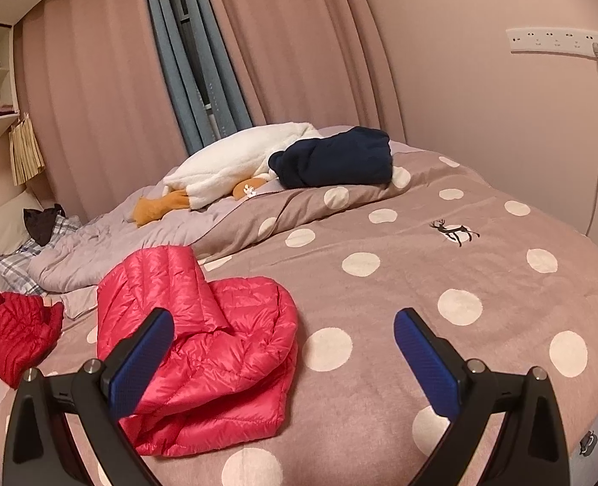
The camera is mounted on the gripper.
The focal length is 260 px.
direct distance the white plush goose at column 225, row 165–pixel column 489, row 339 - 76 centimetres
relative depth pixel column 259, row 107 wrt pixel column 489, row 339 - 95 centimetres
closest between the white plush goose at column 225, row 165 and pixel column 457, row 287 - pixel column 457, row 287
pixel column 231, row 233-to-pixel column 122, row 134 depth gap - 54 centimetres
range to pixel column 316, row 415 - 24 centimetres
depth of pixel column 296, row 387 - 28 centimetres
